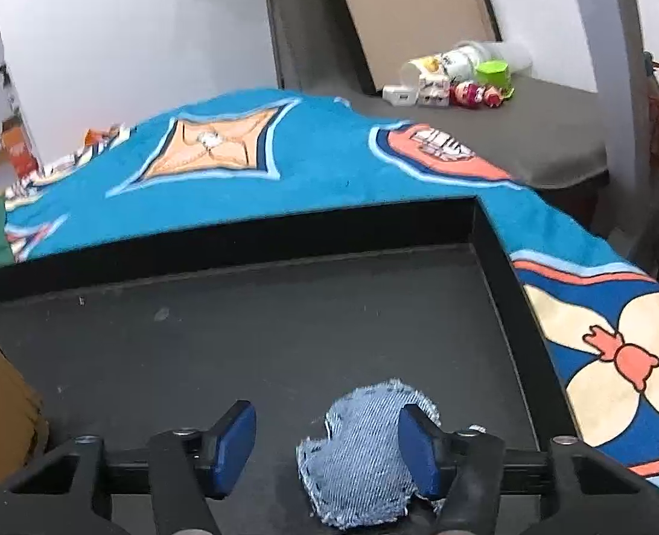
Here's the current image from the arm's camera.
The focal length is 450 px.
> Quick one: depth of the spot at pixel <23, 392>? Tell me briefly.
The camera is 156 mm from the spot at pixel <23, 392>.
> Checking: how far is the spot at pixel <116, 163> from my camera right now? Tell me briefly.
The spot at pixel <116, 163> sits about 447 mm away.
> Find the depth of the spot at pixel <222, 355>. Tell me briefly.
Somewhere near 211 mm.
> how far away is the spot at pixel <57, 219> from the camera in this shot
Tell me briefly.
I'd estimate 376 mm.
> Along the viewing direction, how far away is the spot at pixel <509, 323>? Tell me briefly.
Its depth is about 196 mm.
